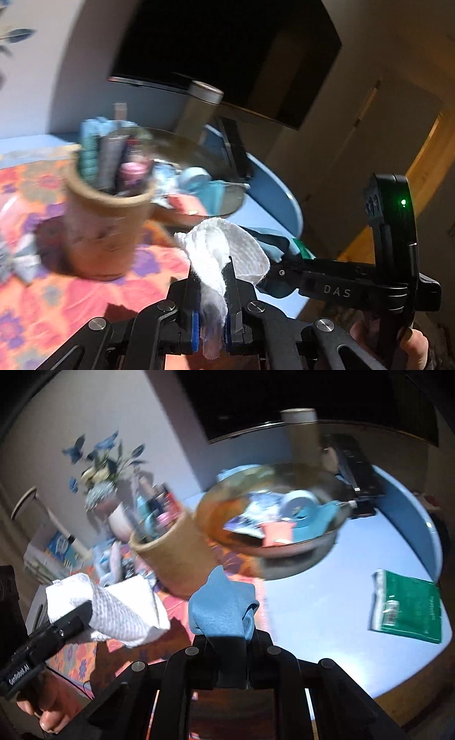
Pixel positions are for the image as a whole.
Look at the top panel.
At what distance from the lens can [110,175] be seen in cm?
17.1

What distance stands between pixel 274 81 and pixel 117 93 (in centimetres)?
50.9

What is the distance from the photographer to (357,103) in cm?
195.2

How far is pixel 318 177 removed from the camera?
8.065ft

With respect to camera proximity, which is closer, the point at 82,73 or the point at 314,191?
the point at 82,73

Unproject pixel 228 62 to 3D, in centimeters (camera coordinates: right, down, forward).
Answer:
(0.9, -32.4, 52.7)

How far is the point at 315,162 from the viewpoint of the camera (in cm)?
211.0

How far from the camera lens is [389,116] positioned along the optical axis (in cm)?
183.9

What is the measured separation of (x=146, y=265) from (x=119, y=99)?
0.43 meters

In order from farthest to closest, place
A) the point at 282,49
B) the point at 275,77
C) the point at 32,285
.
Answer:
the point at 275,77 > the point at 282,49 > the point at 32,285

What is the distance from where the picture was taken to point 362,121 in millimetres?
2085

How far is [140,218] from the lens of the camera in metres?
0.19

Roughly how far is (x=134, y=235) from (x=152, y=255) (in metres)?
0.09

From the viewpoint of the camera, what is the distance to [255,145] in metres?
1.14

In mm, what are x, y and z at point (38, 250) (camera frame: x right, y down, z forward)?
(-224, 73, 185)

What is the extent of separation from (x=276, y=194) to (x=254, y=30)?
447 millimetres

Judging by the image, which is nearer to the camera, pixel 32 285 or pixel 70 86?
pixel 32 285

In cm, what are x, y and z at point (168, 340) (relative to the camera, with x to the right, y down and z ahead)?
(-2.0, 5.4, 6.2)

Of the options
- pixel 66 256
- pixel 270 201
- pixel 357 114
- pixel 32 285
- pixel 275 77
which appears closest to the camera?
pixel 32 285

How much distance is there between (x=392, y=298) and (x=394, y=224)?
0.174 ft

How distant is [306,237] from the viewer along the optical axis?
231.4cm

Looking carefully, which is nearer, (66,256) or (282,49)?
(66,256)

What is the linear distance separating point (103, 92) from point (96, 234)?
1.386 feet
